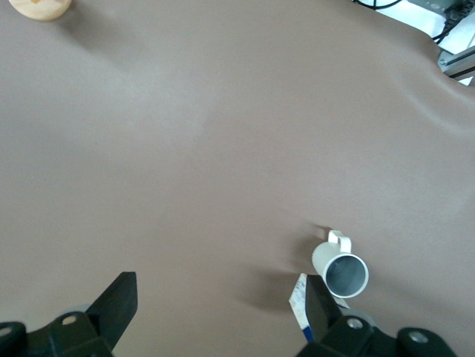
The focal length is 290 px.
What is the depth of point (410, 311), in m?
0.629
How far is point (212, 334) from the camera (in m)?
0.633
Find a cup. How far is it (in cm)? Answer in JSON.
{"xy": [344, 271], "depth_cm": 60.2}
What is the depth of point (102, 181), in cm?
60.9
